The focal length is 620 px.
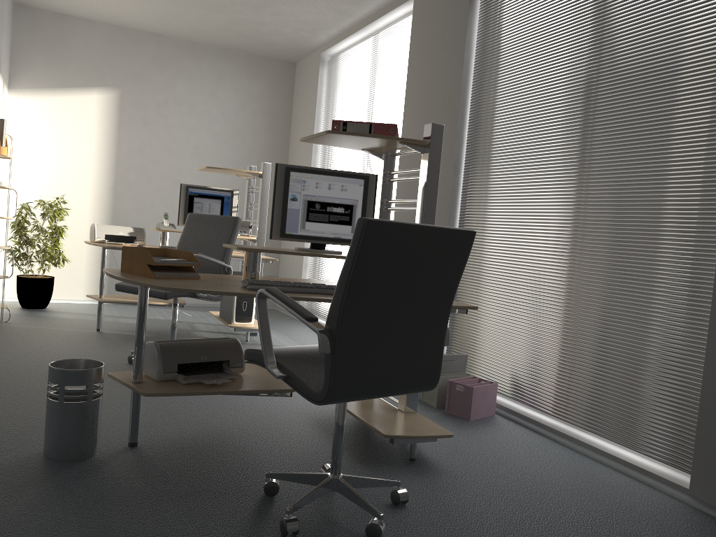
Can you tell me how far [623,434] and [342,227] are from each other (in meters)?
1.70

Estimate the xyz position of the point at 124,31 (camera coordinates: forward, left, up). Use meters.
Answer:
(6.65, 2.50, 2.54)

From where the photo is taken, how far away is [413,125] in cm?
487

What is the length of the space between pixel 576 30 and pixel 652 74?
24.9 inches

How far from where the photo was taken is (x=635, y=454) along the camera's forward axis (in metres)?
3.01

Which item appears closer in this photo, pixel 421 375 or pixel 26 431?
pixel 421 375

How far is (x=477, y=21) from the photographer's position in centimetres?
431

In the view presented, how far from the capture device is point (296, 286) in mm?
2627

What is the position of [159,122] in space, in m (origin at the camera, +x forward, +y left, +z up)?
(6.88, 2.20, 1.62)

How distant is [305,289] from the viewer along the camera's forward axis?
2593 millimetres

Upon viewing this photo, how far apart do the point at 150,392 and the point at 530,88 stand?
2775 mm

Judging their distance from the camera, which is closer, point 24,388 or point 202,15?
point 24,388

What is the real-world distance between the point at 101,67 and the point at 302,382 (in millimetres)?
5794

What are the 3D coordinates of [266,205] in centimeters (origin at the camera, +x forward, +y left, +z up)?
(555, 82, 56)

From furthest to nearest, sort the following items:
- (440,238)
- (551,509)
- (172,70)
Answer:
(172,70)
(551,509)
(440,238)

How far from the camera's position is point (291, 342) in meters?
5.43

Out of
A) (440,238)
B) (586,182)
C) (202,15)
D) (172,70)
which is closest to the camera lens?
(440,238)

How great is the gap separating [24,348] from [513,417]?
332 cm

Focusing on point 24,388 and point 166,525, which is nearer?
point 166,525

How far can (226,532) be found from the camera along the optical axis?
200 centimetres

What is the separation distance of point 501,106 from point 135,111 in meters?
4.40

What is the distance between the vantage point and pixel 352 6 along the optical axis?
5466 millimetres

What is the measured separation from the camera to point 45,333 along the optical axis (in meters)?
4.88
